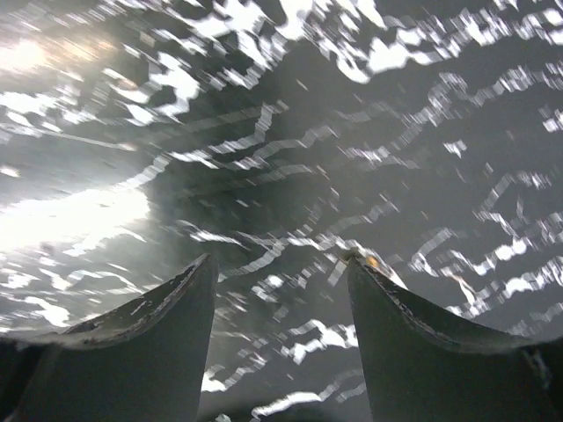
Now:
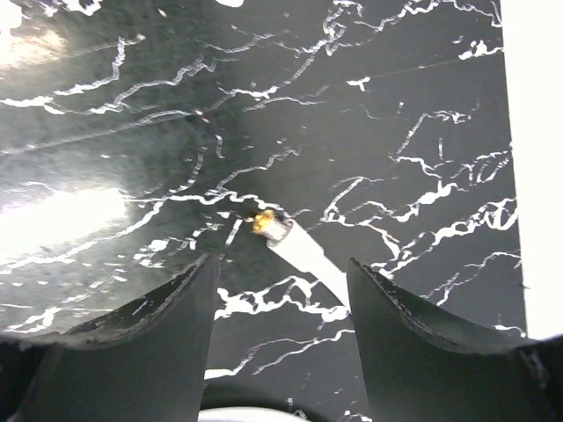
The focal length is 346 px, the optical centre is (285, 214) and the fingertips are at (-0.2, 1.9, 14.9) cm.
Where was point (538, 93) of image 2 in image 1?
out of view
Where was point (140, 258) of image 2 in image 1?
[260, 292]
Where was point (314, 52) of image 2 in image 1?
[423, 123]
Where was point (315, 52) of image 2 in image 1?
[424, 123]
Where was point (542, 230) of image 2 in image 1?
out of view
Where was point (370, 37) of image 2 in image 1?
[471, 111]
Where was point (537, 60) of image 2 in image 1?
out of view
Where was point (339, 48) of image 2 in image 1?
[444, 121]
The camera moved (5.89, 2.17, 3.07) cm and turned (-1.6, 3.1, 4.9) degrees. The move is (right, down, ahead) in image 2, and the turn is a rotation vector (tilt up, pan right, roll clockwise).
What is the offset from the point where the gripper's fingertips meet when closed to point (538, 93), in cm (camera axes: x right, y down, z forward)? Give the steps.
Same point in image 1: out of view, so can't triangulate
Depth ≈ 25.7 cm
Right of the camera ≈ 19.2 cm
Down from the camera ≈ -9.1 cm
From the fingertips = (right, down, depth) - fingertips = (19.2, -9.1, 25.7) - (-0.2, 1.9, 14.9) = (19.4, -11.0, 10.8) cm
Would closing now pinch that exact spot? no
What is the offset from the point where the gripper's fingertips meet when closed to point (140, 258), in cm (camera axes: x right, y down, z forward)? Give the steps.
Same point in image 1: (260, 292)
Lens distortion: small
Without the rotation = (260, 292) rotated by (1.6, -3.1, -4.9) degrees = (248, 285)
Shift in x = 248 - 140 = 108 px
Pixels from centre = 248 - 285 = -37 px
Depth = (focal length × move right - pixels from centre × move ahead) / shift = (346 × 5.89 - (-37) × 3.07) / 108 = (2037.94 - (-113.59)) / 108 = 2151.53 / 108 = 19.9 cm
Right of the camera = (x - centre x) × depth / focal length = (140 - 285) × 19.9 / 346 = -8.3 cm
Down from the camera = (y - centre y) × depth / focal length = (258 - 214) × 19.9 / 346 = 2.5 cm
From the fingertips = (right, down, depth) - fingertips = (-8.3, 2.5, 19.9) - (-0.2, 1.9, 14.9) = (-8.1, 0.6, 5.0) cm
Would closing now pinch that exact spot? no
